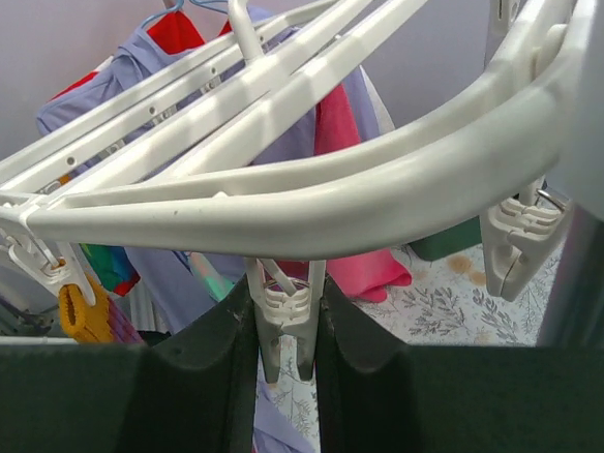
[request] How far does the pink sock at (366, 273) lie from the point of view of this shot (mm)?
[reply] 640 mm or so.
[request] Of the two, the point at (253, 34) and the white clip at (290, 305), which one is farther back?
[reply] That's the point at (253, 34).
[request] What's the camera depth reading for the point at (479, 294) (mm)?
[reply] Estimated at 638 mm.
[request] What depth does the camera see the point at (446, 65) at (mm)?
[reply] Roughly 816 mm.
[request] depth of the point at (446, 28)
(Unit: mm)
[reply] It's roughly 765 mm from the lens.
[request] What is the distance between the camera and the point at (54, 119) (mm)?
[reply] Depth: 425 mm.
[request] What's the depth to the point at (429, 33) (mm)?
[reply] About 764 mm from the camera.
